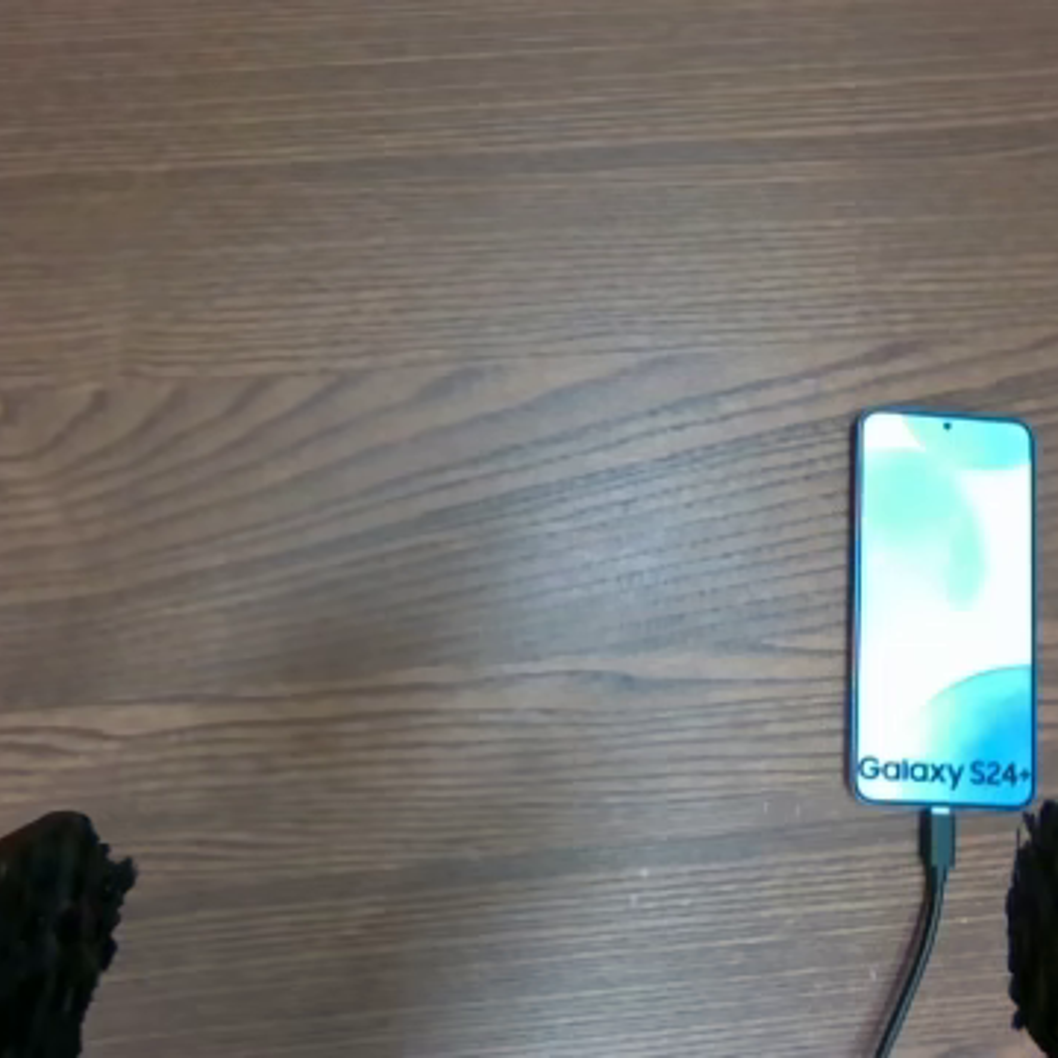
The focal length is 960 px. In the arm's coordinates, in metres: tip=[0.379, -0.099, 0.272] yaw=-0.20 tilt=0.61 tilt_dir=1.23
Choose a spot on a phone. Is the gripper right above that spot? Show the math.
Phone: at (941, 724)
Where the gripper would land: (496, 724)
Gap right in the picture ≈ 0.175 m
Gap up in the picture ≈ 0.002 m
Picture right, in the arm's axes = (cos(yaw), sin(yaw)) = (cos(-0.20), sin(-0.20)) = (0.980, -0.199)
Picture up, in the arm's axes = (-sin(yaw), cos(yaw)) = (0.199, 0.980)
Move = gap right · picture right + gap up · picture up = 0.175 · (0.980, -0.199) + 0.002 · (0.199, 0.980) = (0.172, -0.033) m
Goal = tip + move = (0.379, -0.099) + (0.172, -0.033) = (0.551, -0.132) m
Length of the move = √(0.172² + (-0.033)²) = 0.175 m
Lined up (within 0.02 m)? 0.175 ≥ 0.02, so no
